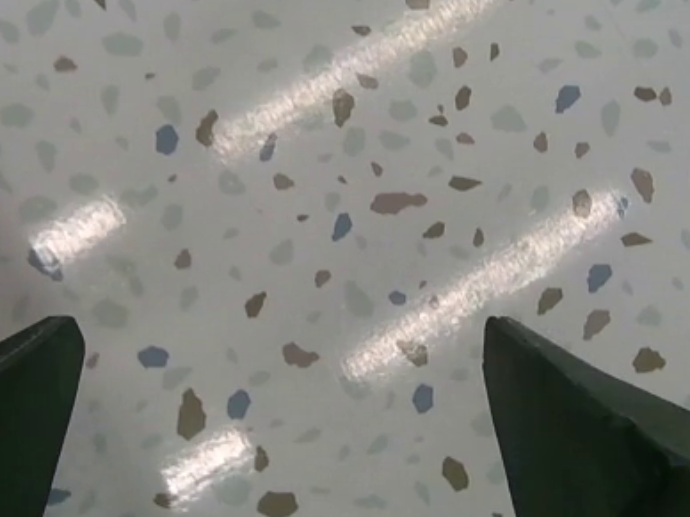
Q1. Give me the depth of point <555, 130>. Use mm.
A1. 392 mm

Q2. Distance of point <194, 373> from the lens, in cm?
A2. 36.6 cm

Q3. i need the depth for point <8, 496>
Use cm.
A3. 11.2 cm

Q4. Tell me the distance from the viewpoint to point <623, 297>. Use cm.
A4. 40.1 cm

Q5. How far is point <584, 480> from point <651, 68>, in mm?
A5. 363 mm

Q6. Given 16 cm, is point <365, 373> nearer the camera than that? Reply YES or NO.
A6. NO

